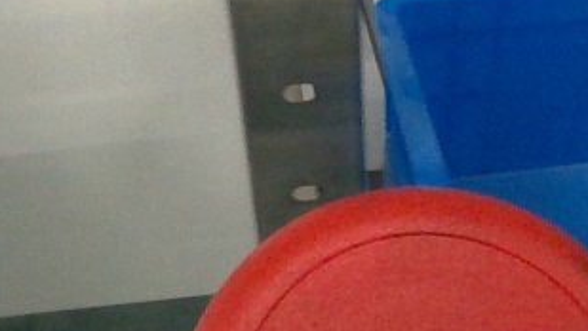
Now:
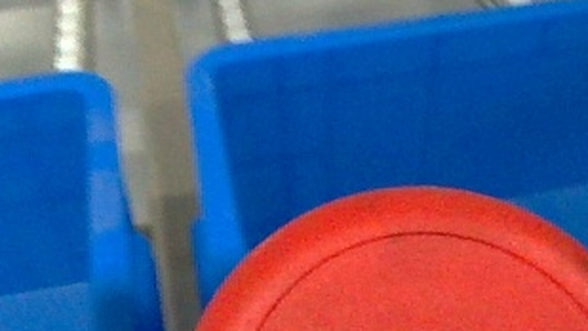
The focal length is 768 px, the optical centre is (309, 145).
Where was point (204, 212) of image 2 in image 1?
[404, 128]
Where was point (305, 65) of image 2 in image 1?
[481, 10]
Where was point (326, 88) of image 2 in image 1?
[498, 34]
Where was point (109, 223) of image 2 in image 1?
hidden
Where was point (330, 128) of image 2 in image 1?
[496, 73]
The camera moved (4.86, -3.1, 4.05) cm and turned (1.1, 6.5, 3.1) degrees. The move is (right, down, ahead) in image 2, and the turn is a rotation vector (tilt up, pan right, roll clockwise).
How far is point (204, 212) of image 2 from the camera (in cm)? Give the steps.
Match in image 1: (404, 128)
Lens distortion: small
Corrected for the turn = (404, 128) rotated by (-1.1, -6.5, -3.1) degrees = (316, 140)
Shift in x = 316 - 204 = 112 px
Pixels from centre = 316 - 309 = 7 px
Depth = (focal length · move right - pixels from centre · move ahead) / shift = (768 · 4.86 - 7 · 4.05) / 112 = (3732.48 - 28.35) / 112 = 3704.13 / 112 = 33.1 cm
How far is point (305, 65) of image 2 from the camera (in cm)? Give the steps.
Match in image 1: (481, 10)
Lens distortion: small
Corrected for the turn = (481, 10) rotated by (-1.1, -6.5, -3.1) degrees = (384, 21)
Shift in x = 384 - 305 = 79 px
Pixels from centre = 384 - 309 = 75 px
Depth = (focal length · move right - pixels from centre · move ahead) / shift = (768 · 4.86 - 75 · 4.05) / 79 = (3732.48 - 303.75) / 79 = 3428.73 / 79 = 43.4 cm
